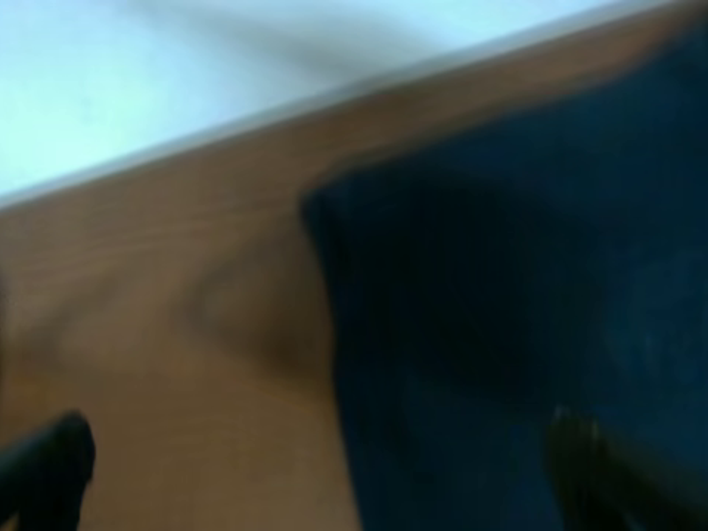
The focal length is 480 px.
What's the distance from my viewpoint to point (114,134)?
About 9.8 inches
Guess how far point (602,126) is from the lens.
About 9.7 inches
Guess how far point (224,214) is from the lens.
About 10.2 inches
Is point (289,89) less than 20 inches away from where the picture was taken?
Yes
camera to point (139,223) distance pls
About 10.5 inches
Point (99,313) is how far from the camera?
About 9.8 inches
